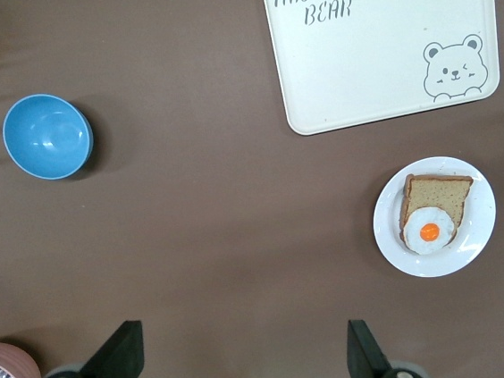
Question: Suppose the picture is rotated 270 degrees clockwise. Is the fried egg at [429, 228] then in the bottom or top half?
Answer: top

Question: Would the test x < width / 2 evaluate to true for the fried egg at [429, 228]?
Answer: no

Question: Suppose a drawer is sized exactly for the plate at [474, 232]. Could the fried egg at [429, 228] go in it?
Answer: yes

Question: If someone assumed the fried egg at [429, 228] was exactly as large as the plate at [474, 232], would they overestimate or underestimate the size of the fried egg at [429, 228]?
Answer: overestimate

